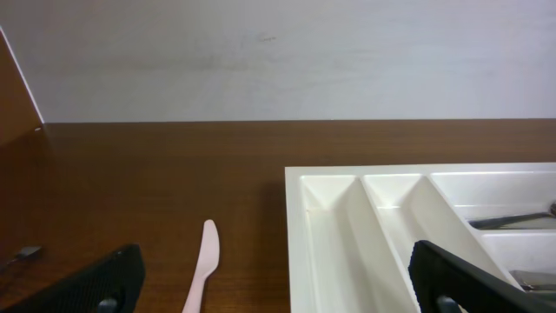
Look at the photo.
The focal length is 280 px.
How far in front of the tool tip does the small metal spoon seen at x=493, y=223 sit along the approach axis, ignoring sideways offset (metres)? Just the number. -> 0.203
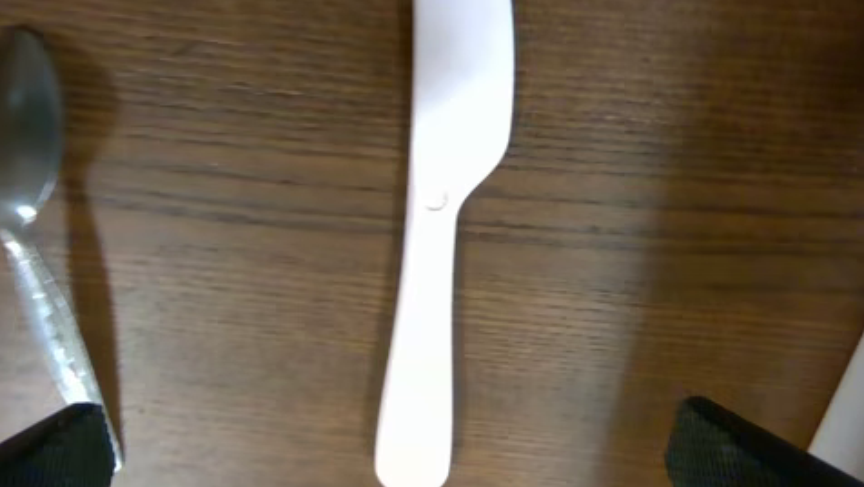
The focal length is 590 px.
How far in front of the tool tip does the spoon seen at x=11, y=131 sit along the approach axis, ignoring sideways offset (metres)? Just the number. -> 0.057
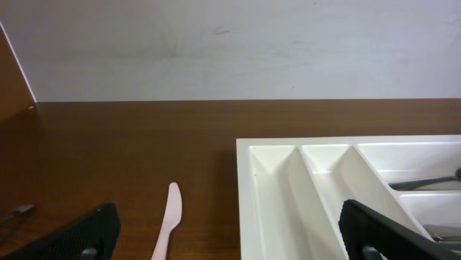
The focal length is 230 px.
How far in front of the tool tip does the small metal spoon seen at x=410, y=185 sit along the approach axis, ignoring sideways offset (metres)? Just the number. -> 0.202
